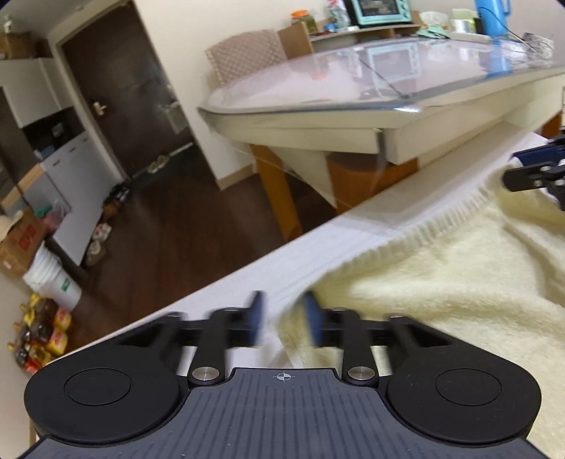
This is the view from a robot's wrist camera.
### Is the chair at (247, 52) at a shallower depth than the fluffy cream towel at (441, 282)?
nope

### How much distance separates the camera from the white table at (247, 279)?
about 0.23 m

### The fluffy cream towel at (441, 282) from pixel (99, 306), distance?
about 1.70 m

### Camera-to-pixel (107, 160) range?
about 2.48 m

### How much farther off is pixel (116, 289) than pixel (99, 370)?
about 1.29 m

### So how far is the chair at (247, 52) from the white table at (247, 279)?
about 1.44 m

